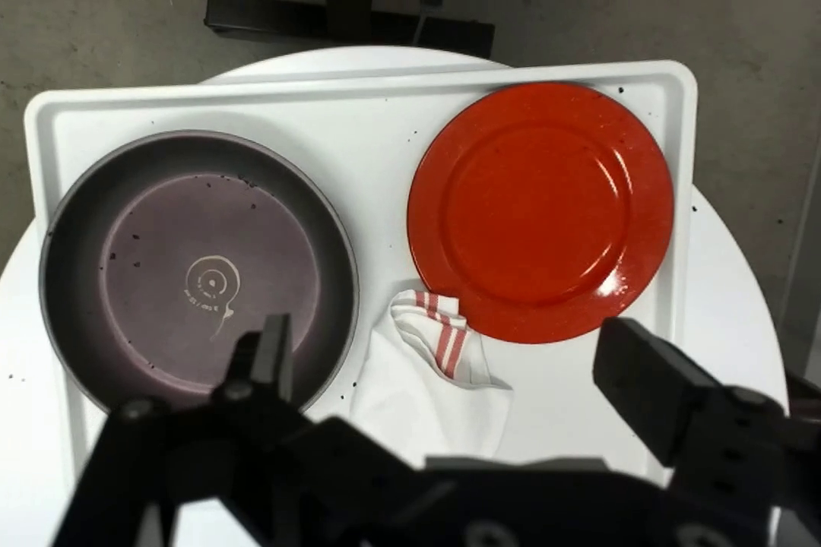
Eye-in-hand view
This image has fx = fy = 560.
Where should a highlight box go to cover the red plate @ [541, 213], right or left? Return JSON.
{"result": "right"}
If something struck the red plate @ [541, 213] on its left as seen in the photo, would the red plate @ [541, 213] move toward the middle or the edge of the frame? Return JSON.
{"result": "the edge"}
